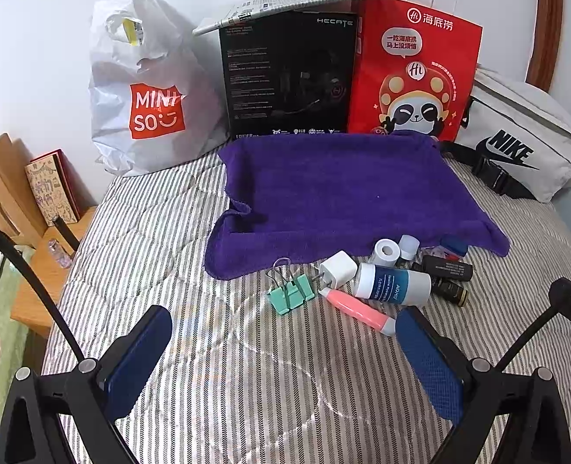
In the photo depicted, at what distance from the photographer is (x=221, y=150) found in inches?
15.61

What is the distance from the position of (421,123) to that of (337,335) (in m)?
0.395

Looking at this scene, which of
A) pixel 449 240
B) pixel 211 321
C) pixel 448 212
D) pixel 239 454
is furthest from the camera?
pixel 448 212

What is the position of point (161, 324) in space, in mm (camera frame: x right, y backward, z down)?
(-50, -95, 37)

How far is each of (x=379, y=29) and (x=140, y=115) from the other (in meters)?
0.376

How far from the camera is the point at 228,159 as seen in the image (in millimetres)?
382

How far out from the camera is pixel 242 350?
229mm

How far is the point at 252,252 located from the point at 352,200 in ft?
0.524

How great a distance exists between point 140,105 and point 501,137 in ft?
2.035

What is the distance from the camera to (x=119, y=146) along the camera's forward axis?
1.180 feet

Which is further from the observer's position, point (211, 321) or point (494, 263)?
point (494, 263)

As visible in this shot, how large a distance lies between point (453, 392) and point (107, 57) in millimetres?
435

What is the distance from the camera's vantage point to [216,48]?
0.346 metres

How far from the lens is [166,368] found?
214 mm

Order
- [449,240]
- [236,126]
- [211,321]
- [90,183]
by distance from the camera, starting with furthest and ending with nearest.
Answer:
1. [90,183]
2. [236,126]
3. [449,240]
4. [211,321]

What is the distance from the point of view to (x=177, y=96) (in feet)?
1.017

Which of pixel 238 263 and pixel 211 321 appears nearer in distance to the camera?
pixel 211 321

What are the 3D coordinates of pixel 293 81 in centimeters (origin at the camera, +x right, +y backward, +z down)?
(1.3, -37.9, -24.0)

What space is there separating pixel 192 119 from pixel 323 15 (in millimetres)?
255

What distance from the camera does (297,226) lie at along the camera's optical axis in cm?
32.2

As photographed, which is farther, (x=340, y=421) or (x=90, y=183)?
(x=90, y=183)

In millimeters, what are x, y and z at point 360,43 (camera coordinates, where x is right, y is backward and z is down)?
(115, -322, -285)

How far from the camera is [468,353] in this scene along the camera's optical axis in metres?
0.207
